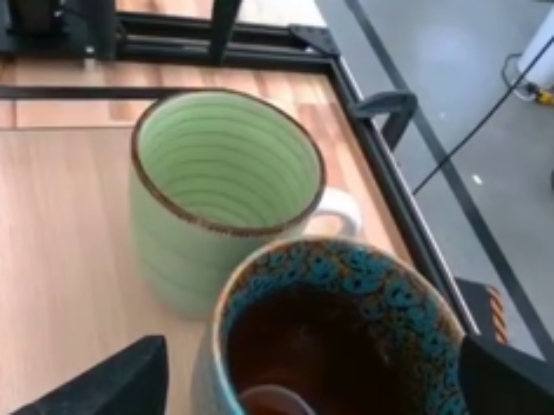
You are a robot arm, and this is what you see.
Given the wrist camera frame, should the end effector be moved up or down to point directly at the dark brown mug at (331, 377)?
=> Down.
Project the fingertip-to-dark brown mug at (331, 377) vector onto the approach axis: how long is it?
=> 134 millimeters.
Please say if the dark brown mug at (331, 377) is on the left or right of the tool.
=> Right.
